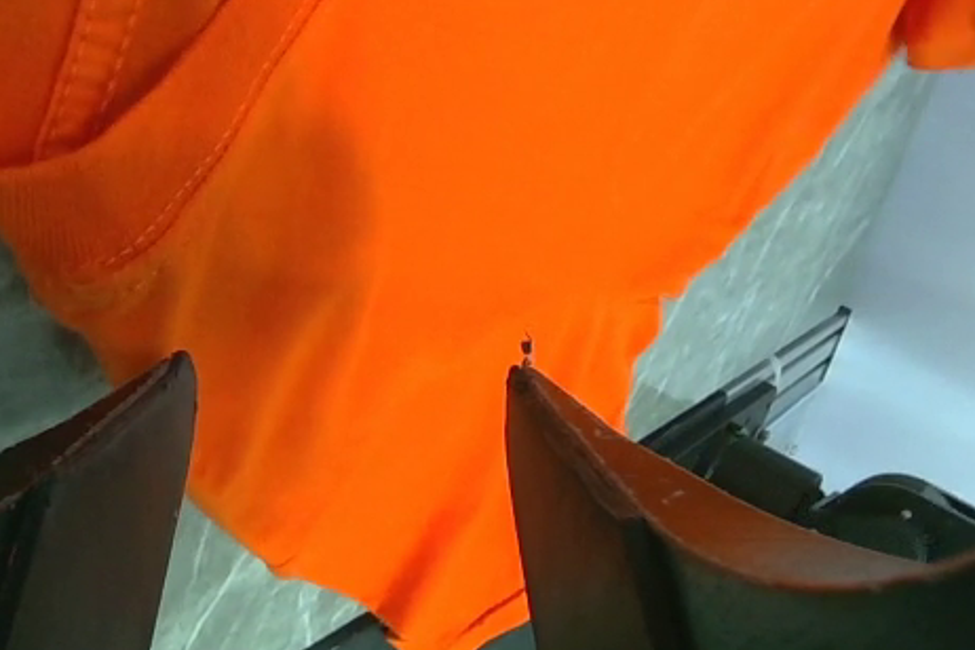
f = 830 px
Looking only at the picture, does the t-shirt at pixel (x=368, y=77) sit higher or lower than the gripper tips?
higher

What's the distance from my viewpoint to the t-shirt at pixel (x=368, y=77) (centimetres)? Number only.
18.2

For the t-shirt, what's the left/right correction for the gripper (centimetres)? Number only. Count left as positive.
-0.2

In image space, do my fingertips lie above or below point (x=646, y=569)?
above

